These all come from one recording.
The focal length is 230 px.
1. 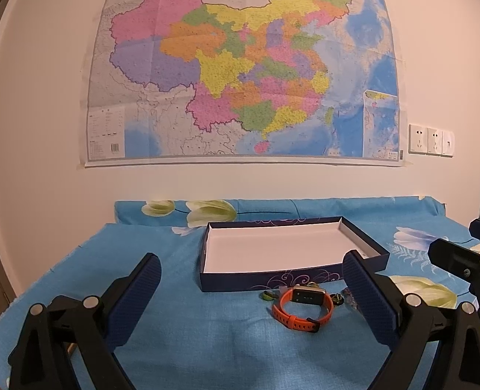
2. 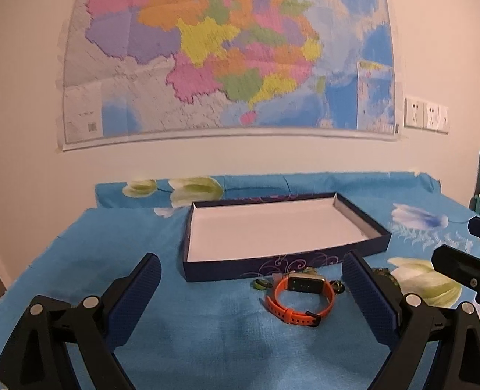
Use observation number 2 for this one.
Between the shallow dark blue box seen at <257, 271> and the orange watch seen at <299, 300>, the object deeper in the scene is the shallow dark blue box.
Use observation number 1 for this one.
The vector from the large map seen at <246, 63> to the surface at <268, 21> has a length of 142 millimetres.
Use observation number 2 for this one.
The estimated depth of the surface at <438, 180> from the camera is 576 millimetres.
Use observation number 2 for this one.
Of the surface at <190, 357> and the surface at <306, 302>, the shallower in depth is the surface at <190, 357>.
